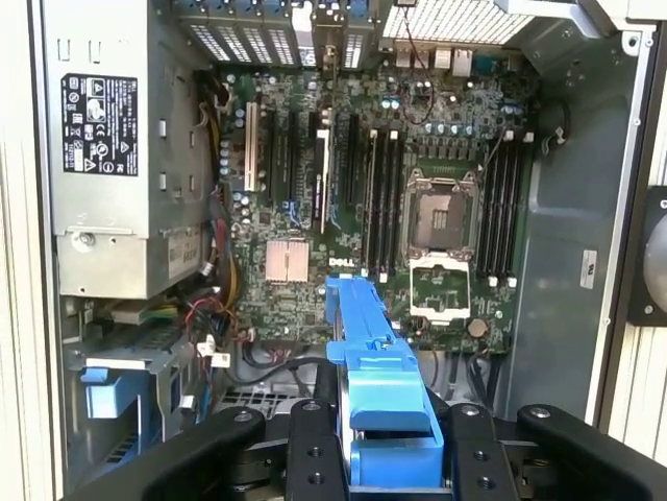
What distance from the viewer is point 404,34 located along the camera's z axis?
1.148 ft

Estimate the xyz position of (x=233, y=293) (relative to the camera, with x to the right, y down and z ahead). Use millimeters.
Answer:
(-92, 35, 384)

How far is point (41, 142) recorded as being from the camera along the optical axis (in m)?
0.276

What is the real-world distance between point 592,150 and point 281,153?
281 millimetres

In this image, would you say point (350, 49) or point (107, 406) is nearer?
point (107, 406)

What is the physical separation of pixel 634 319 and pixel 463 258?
0.227 meters

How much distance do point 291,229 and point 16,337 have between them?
0.823 ft

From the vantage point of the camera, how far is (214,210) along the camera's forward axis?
36.7cm

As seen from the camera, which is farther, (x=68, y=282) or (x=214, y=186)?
(x=214, y=186)

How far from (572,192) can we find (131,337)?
0.405 meters

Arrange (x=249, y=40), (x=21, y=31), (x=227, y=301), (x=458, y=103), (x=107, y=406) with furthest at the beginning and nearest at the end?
(x=458, y=103)
(x=227, y=301)
(x=249, y=40)
(x=107, y=406)
(x=21, y=31)

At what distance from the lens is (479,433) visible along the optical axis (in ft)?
0.307

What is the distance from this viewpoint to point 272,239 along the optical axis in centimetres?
44.1

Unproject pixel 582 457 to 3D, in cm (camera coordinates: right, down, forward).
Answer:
(5.6, 4.5, 9.2)

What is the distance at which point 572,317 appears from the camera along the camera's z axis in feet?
1.143

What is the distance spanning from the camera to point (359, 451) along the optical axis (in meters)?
0.096

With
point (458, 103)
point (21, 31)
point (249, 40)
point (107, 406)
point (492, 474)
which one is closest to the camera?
point (492, 474)

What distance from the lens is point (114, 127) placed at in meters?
0.279

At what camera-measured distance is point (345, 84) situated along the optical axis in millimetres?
419

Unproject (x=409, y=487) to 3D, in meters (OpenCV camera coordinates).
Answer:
(0.017, 0.053, 0.094)

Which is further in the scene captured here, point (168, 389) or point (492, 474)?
point (168, 389)

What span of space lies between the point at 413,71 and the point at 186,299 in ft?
1.026

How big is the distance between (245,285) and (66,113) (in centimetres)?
23.2
